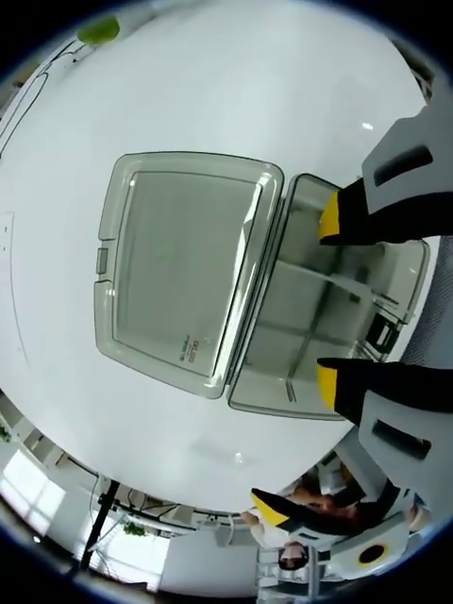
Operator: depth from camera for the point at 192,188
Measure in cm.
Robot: 10.9 centimeters
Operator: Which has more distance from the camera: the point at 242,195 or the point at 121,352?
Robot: The point at 121,352
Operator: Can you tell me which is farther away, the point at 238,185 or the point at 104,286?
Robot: The point at 104,286
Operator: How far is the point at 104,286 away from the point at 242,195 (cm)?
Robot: 11.7 centimeters
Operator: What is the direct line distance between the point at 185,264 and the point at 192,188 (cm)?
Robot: 5.0 centimeters
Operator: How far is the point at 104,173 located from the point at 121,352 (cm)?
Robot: 16.4 centimeters
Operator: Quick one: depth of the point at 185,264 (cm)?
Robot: 12.4 centimeters
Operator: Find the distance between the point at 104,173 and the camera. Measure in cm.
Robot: 12.8 centimeters
